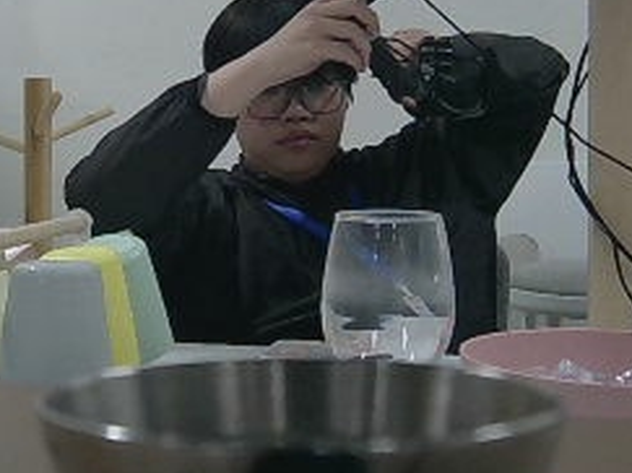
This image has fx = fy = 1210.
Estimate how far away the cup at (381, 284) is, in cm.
69.8
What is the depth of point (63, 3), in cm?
262.9
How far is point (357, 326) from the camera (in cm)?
68.4
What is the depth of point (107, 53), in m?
2.611
